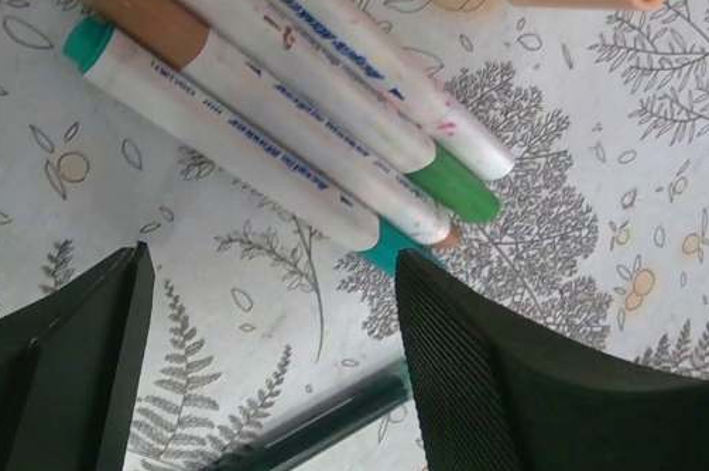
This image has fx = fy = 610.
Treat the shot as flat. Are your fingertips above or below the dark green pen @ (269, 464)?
Above.
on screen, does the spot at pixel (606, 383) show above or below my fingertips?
Below.
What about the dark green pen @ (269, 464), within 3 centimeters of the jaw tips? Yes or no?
No.
